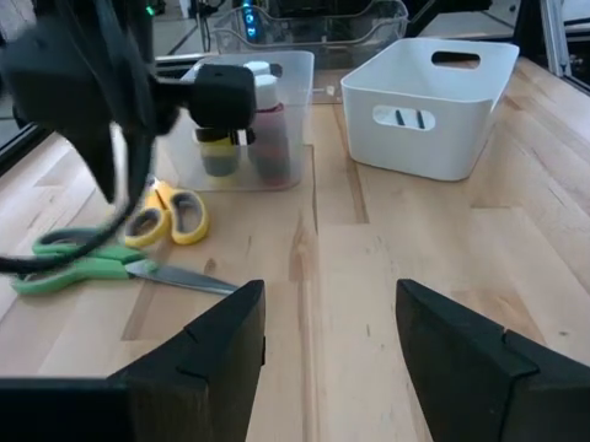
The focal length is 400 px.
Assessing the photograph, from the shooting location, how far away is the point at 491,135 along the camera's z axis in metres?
0.440

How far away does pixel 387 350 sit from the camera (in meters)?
0.236

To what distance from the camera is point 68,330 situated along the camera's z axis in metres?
0.266

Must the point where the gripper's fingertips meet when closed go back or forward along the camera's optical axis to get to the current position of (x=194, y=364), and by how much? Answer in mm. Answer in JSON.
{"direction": "back", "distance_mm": 48}

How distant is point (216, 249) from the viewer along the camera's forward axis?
0.323 metres

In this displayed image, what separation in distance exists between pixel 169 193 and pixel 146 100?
148mm

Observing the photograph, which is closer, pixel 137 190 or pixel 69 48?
pixel 69 48

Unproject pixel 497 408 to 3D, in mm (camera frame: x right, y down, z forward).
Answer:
(32, 30, 62)

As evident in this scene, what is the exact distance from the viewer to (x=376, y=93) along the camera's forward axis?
35.5 cm

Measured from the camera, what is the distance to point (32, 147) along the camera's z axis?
20.20 inches

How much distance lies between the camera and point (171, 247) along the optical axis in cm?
33.1

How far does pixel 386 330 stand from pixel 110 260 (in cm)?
21.3

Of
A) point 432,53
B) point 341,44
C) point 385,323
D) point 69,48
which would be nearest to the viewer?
point 69,48

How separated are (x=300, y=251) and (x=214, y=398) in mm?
254

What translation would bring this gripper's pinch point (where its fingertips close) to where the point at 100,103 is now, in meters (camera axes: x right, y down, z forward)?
(-0.111, -0.081, 0.095)

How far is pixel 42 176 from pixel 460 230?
44.5 centimetres

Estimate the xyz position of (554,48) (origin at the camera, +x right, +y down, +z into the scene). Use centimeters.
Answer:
(39.0, -25.9, 59.3)

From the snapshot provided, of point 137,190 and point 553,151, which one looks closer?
point 137,190

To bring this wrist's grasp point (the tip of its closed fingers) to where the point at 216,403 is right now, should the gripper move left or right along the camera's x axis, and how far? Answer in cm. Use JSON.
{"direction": "left", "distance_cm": 2.3}

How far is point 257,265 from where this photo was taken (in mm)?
304

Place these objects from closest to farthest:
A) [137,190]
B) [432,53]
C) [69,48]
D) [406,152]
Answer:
1. [69,48]
2. [137,190]
3. [406,152]
4. [432,53]

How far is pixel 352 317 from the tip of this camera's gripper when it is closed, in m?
0.157

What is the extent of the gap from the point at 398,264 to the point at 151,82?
21.0cm

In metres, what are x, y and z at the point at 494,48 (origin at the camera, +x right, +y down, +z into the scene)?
(0.230, -0.199, 0.455)

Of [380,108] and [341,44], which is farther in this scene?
[341,44]

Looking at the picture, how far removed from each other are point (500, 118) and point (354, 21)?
0.321 m

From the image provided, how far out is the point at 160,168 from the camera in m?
0.440
